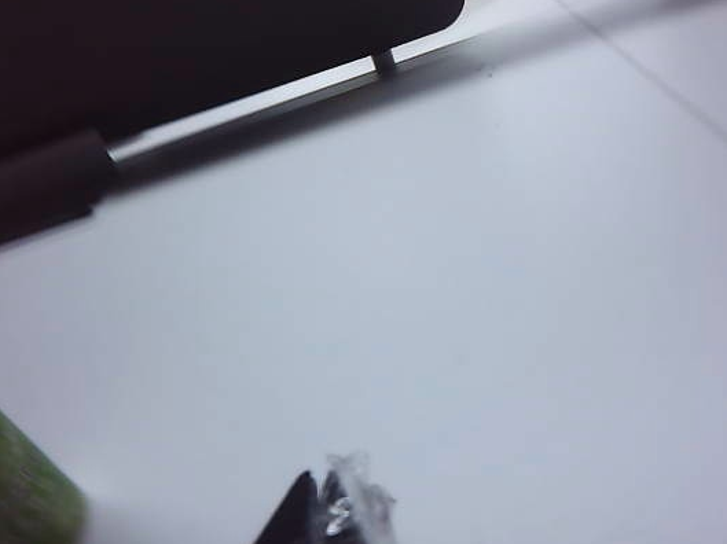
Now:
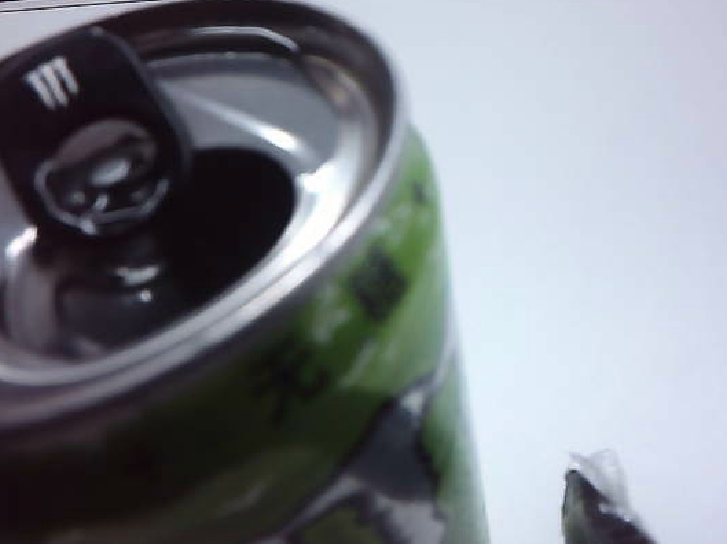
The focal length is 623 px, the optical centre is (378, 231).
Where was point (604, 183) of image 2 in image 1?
[201, 294]
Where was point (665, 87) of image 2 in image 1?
[248, 234]
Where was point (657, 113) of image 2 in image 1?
[239, 249]
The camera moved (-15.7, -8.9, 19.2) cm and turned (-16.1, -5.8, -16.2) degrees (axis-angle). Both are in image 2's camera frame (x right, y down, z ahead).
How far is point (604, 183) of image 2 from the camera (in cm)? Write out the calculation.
In image 1: (201, 294)
Lens distortion: small
With the camera's turn undone = (201, 294) rotated by (16.1, 5.8, 16.2) degrees = (278, 77)
Shift in x = 278 - 604 = -326 px
Pixels from centre = 278 - 378 = -100 px
Depth = (focal length × move right - pixels from centre × move ahead) / shift = (623 × (-15.7) - (-100) × 19.2) / (-326) = (-9781.1 - (-1920)) / (-326) = -7861.1 / (-326) = 24.1 cm
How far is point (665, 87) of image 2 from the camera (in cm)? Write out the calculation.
In image 1: (248, 234)
Lens distortion: small
With the camera's turn undone = (248, 234) rotated by (16.1, 5.8, 16.2) degrees = (337, 29)
Shift in x = 337 - 665 = -328 px
Pixels from centre = 337 - 378 = -41 px
Depth = (focal length × move right - pixels from centre × move ahead) / shift = (623 × (-15.7) - (-41) × 19.2) / (-328) = (-9781.1 - (-787.2)) / (-328) = -8993.9 / (-328) = 27.4 cm
